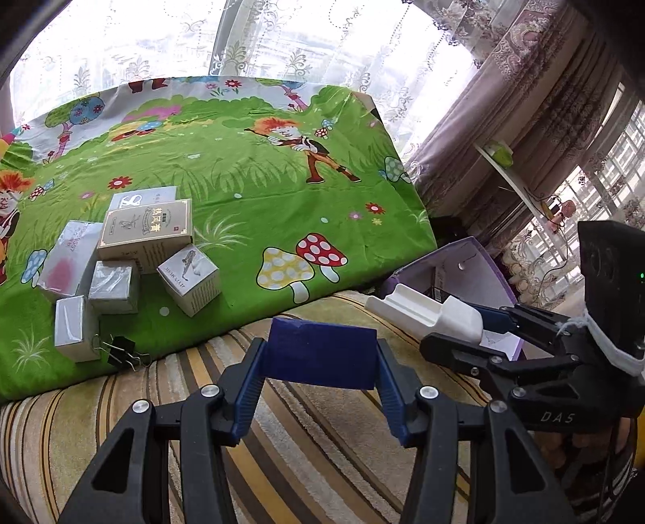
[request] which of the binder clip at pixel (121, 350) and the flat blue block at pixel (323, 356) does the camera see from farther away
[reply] binder clip
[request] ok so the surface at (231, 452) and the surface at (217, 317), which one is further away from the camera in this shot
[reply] surface at (217, 317)
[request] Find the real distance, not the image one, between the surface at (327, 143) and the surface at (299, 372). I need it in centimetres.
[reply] 49.9
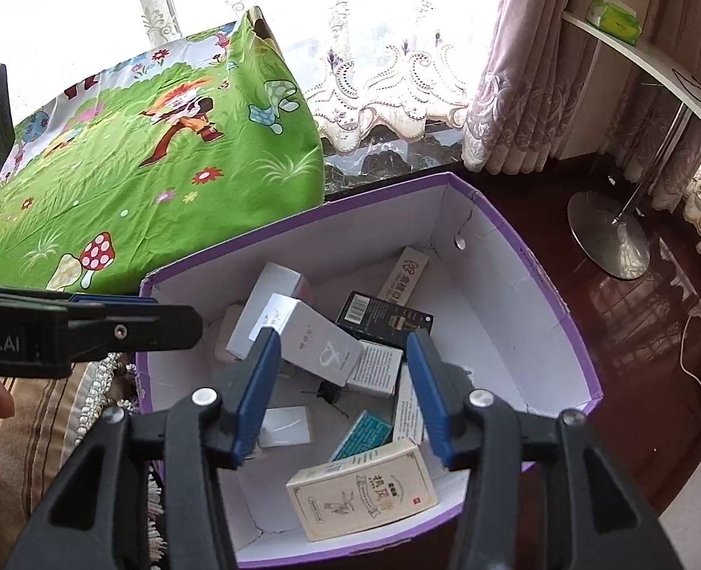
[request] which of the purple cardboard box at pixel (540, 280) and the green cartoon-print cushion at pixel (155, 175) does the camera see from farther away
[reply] green cartoon-print cushion
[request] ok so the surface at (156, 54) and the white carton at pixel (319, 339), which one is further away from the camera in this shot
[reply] surface at (156, 54)
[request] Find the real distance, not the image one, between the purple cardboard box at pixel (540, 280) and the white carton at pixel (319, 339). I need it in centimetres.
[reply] 17.9
